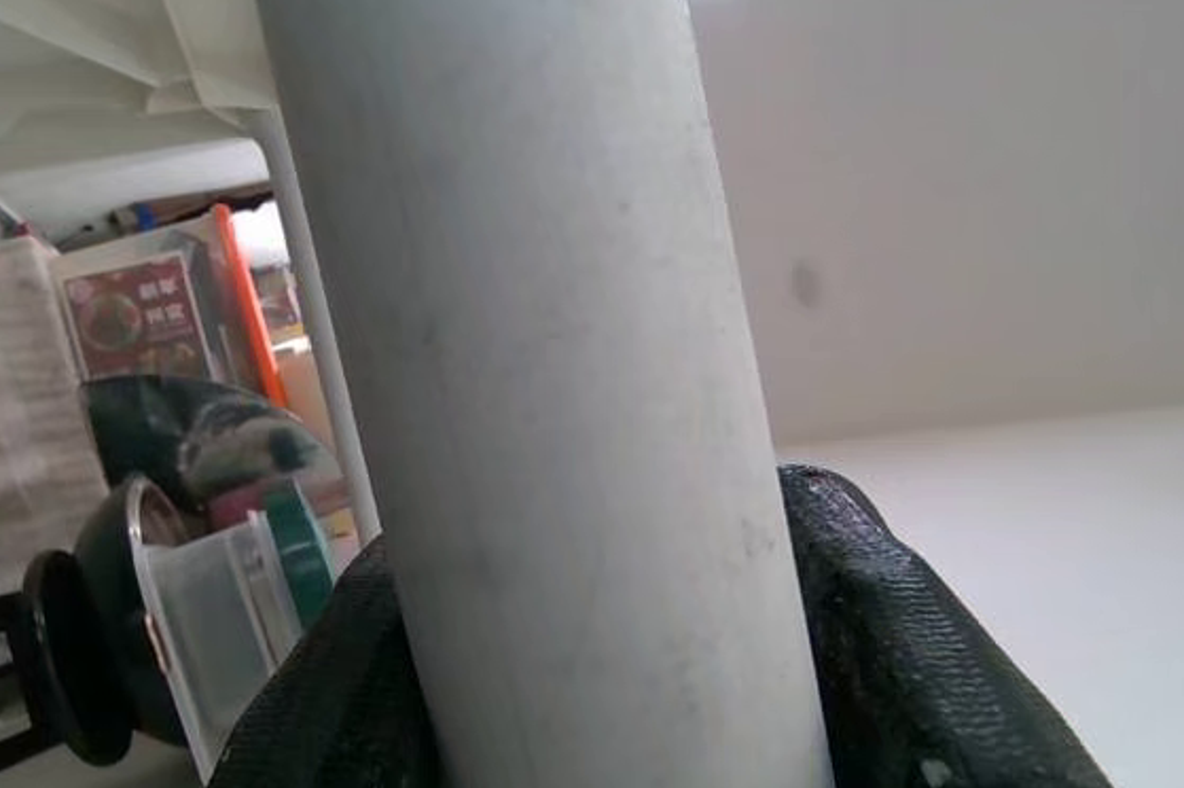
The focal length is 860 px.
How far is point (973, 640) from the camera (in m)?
0.061
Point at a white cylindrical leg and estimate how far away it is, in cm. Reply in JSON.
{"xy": [492, 92], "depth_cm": 5.4}
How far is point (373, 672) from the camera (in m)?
0.063
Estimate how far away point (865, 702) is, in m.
0.061
